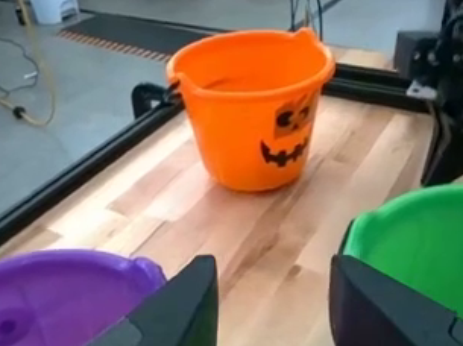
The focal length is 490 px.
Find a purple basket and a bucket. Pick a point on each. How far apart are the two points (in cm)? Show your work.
Purple basket: at (29, 307), depth ≈ 29.2 cm
Bucket: at (251, 76), depth ≈ 57.2 cm
Difference in the image plane ≈ 24.8 cm
Depth difference = 57.2 − 29.2 = 28.0 cm
Straight-line distance = √(difference in the image plane² + depth difference²) = √(24.8² + 28.0²) = 37.4 cm
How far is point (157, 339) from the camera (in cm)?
6.8
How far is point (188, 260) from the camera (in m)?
0.461
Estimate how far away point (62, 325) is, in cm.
30.2
